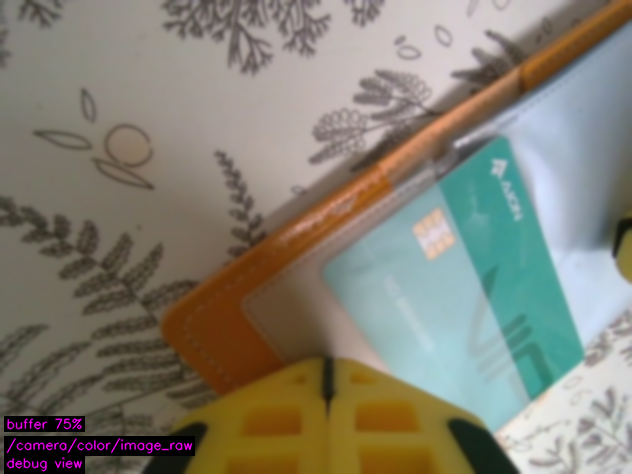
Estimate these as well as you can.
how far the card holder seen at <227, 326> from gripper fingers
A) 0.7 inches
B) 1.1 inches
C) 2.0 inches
B)
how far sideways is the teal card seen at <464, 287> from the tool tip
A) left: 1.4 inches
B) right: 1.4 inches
B)
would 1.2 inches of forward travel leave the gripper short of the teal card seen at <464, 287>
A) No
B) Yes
A)
